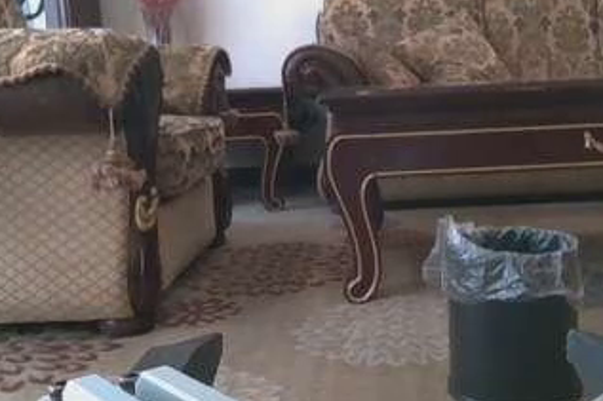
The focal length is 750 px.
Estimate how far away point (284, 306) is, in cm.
183.8
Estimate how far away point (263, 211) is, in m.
3.093
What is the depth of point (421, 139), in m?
1.788
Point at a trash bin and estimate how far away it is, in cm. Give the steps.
Pixel: (510, 280)
Opposite edges: (449, 312), (577, 312)
Span in pixels = 577 - 449 = 128 px
True span ≈ 20.5 cm
Distance from the camera = focal length * true span / span in pixels = 750 * 20.5 / 128 = 120.1 cm
